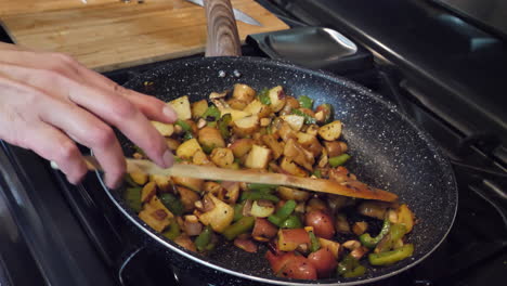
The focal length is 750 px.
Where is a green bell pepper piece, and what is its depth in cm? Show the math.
Position in the image: (391, 256)
Edges: (369, 262), (413, 249)
Span in pixels = sqrt((413 - 369)**2 + (262 - 249)**2) = 46 px
Real span ~ 3.3 cm
Distance = focal length * real span / span in pixels = 750 * 3.3 / 46 = 53.8 cm
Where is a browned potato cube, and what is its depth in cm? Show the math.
Position in the image: (189, 182)
Edges: (172, 179), (202, 185)
Span in pixels = sqrt((202 - 172)**2 + (185 - 179)**2) = 31 px
Real span ~ 2.3 cm
Distance = focal length * real span / span in pixels = 750 * 2.3 / 31 = 55.6 cm
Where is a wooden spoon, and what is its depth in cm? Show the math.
Position in the image: (256, 179)
Edges: (51, 163), (395, 195)
Span in pixels = sqrt((395 - 51)**2 + (195 - 163)**2) = 345 px
Real span ~ 25.6 cm
Distance = focal length * real span / span in pixels = 750 * 25.6 / 345 = 55.7 cm
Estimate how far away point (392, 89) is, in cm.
74.3
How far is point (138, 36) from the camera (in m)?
0.783
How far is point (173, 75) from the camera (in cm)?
67.3
